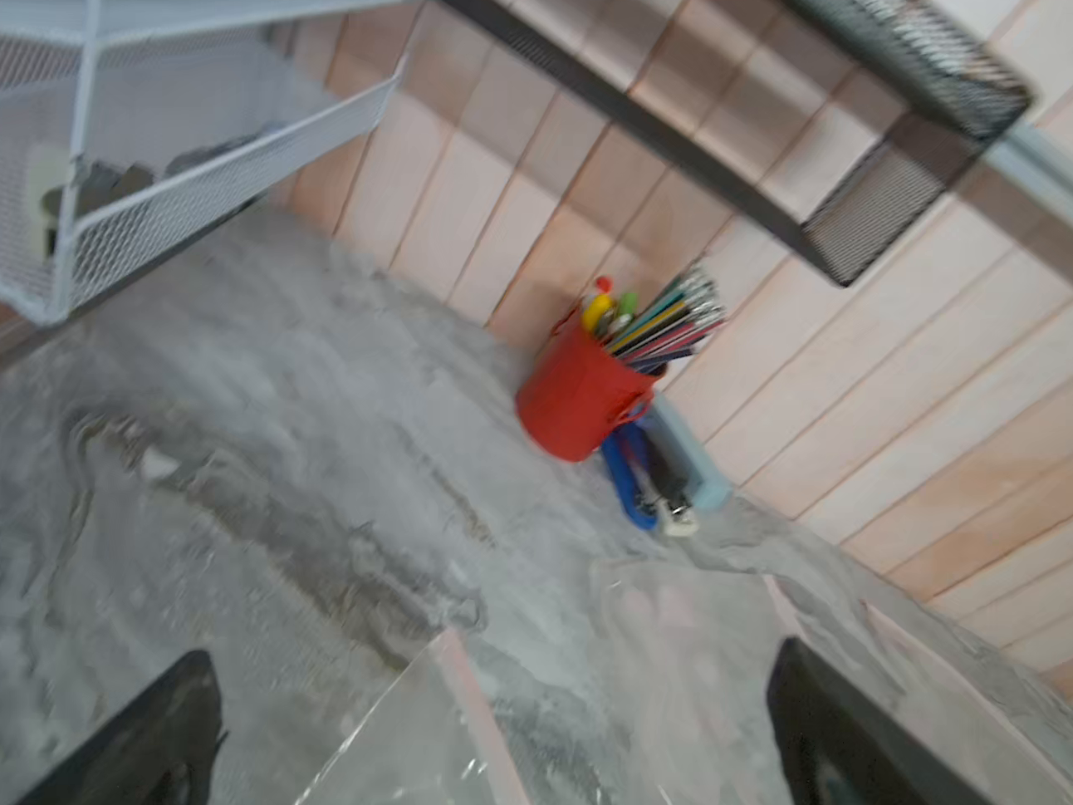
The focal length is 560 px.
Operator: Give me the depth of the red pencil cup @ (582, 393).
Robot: 17.7 inches
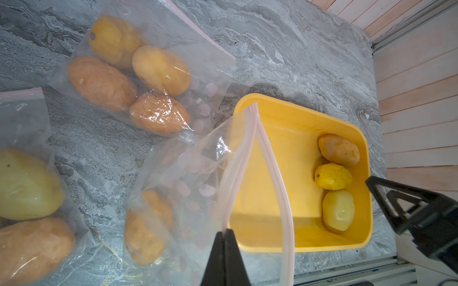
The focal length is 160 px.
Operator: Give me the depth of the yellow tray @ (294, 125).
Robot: 14.9 inches
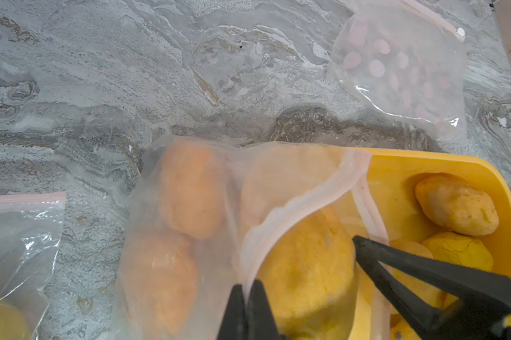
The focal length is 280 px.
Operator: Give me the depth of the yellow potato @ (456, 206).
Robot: 13.0 inches
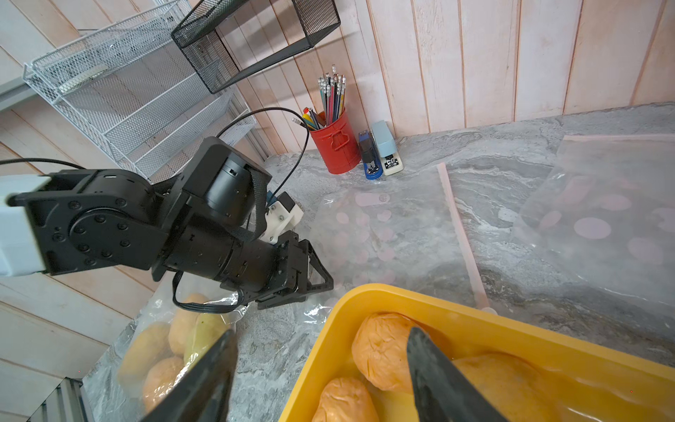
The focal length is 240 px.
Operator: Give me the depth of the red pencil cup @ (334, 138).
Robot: 20.4 inches
